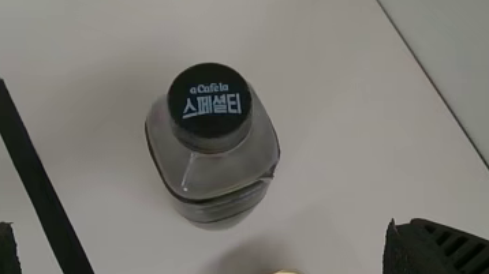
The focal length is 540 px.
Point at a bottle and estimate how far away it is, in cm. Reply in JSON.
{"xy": [213, 142], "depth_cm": 24.4}
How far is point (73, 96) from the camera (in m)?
0.420
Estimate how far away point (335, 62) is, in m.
0.433
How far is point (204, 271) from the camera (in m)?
0.391
